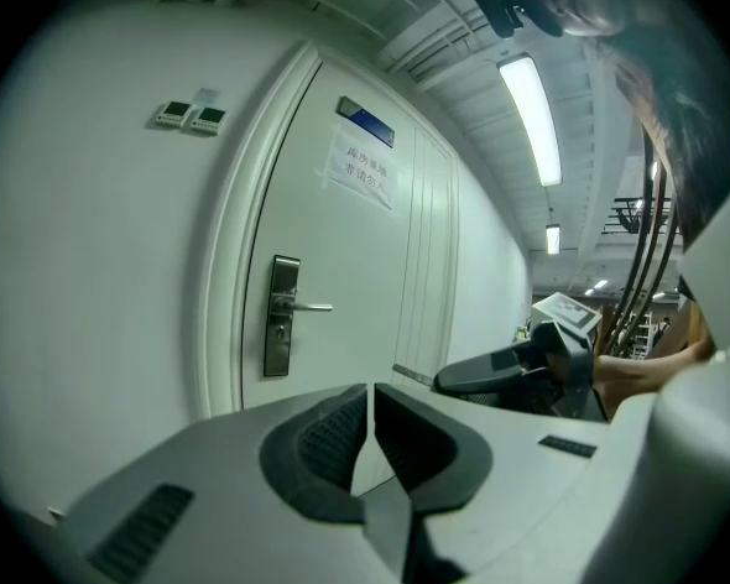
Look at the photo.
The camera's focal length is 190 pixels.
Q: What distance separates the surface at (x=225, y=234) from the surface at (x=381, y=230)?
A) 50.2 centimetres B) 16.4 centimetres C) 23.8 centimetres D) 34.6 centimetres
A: A
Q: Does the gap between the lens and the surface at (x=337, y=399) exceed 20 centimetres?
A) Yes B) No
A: B
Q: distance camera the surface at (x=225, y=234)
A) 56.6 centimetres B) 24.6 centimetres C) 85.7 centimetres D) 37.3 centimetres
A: D
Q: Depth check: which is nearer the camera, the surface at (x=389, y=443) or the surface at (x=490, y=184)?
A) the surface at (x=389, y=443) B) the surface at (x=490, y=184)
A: A
